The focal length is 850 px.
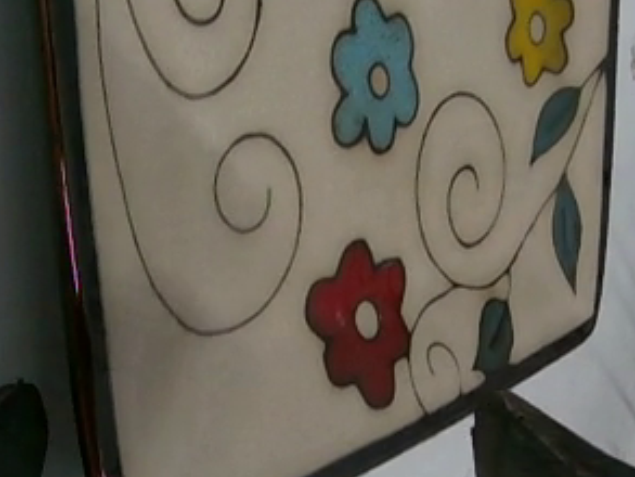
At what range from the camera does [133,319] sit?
147 millimetres

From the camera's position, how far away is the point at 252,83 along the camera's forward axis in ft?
0.569

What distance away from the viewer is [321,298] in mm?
194

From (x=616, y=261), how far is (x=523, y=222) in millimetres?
108

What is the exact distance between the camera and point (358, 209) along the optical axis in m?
0.203

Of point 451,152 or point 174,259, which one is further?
point 451,152

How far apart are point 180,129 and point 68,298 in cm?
4.0

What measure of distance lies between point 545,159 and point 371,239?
0.297 feet

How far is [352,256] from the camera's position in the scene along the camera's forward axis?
20.2 centimetres

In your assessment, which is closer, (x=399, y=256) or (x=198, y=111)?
(x=198, y=111)

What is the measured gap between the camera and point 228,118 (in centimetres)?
16.8

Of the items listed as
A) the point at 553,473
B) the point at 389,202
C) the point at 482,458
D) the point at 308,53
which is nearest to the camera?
the point at 553,473

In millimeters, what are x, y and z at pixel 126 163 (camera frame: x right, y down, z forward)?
(-32, -13, 145)

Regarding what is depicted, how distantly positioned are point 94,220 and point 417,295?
107 millimetres

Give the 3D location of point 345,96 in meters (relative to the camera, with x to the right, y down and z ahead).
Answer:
(0.006, -0.032, 0.197)

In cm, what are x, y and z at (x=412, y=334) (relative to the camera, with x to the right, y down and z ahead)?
(2.4, 2.5, 21.9)

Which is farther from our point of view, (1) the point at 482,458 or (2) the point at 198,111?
(2) the point at 198,111

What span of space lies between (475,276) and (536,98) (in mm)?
61

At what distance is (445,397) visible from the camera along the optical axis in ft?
0.735

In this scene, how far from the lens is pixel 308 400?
0.187 m

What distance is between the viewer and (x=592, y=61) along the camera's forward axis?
280 millimetres

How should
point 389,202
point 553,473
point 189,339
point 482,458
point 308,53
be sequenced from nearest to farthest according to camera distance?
point 553,473, point 482,458, point 189,339, point 308,53, point 389,202

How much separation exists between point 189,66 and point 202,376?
5.9 cm
